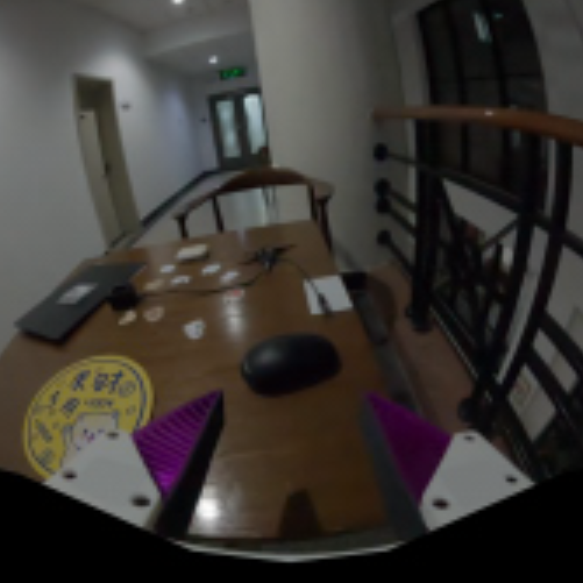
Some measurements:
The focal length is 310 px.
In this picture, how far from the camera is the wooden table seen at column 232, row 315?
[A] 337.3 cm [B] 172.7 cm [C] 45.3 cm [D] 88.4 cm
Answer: C
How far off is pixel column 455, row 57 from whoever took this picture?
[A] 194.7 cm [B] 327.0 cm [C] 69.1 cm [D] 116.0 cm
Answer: B
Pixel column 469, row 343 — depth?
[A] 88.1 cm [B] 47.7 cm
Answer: A
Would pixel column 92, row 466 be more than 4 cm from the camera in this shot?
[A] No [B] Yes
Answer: B
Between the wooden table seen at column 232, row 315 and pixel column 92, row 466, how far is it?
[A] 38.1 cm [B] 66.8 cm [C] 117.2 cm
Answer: A
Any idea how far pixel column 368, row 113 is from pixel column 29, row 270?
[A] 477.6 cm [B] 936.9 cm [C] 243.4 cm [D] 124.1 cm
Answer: C
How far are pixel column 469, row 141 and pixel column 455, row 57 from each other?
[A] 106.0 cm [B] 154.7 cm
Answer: B
